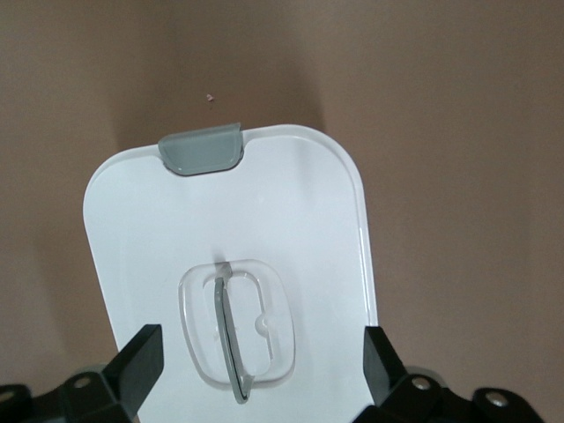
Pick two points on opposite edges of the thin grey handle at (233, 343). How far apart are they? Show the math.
Physical span ≈ 11.7 cm
Edge pixels: (218, 268), (245, 402)
Span in pixels = sqrt((245 - 218)^2 + (402 - 268)^2) = 137 px
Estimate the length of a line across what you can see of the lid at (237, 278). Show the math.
Physical span ≈ 23.5 cm
Edge pixels: (103, 294), (370, 264)
Span in pixels = sqrt((370 - 103)^2 + (294 - 264)^2) = 269 px
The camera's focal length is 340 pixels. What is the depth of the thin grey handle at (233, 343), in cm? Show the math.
Distance from the camera = focal length * physical span / span in pixels = 340 * 11.7 / 137 = 29.0 cm
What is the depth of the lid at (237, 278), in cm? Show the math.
Distance from the camera = focal length * physical span / span in pixels = 340 * 23.5 / 269 = 29.7 cm
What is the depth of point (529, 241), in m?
0.409
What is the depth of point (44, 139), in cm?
43.0
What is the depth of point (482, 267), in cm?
42.1
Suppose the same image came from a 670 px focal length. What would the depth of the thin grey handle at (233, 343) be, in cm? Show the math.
Distance from the camera = focal length * physical span / span in pixels = 670 * 11.7 / 137 = 57.2 cm
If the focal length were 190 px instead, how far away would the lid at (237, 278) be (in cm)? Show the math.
Distance from the camera = focal length * physical span / span in pixels = 190 * 23.5 / 269 = 16.6 cm
